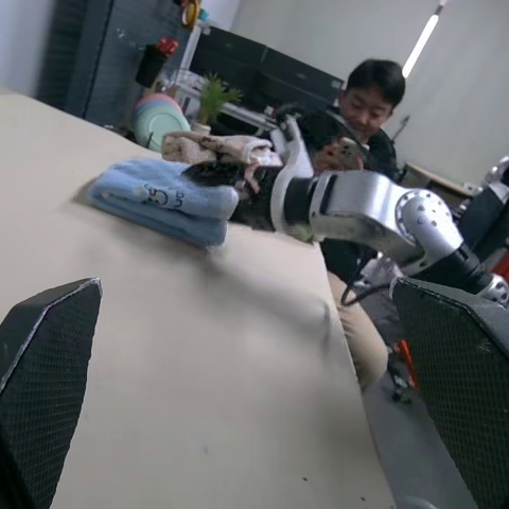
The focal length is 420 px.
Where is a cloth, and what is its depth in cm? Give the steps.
Location: (145, 191)
Edges: (104, 172), (227, 219)
Apparent size = sqrt((227 - 104)^2 + (219 - 172)^2) = 132 px
Real size: about 15.4 cm
Distance from the camera = focal length * real size / apparent size = 420 * 15.4 / 132 = 49.0 cm
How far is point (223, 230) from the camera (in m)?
0.475
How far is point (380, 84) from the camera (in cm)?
120.9
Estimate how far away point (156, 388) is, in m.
0.255
